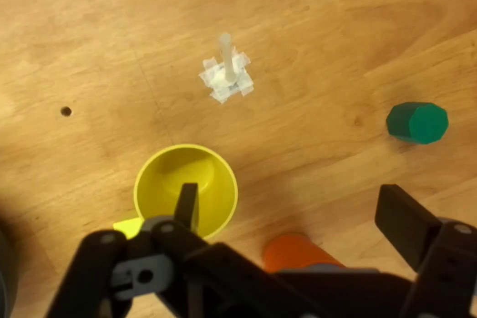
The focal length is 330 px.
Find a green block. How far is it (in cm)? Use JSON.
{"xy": [417, 121], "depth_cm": 30.8}
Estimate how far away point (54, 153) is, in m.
0.316
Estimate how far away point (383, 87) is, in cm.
33.8
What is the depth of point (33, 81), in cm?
30.3
